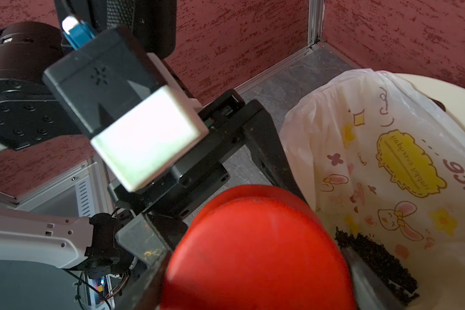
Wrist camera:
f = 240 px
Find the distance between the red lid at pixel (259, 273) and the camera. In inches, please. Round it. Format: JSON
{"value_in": 3}
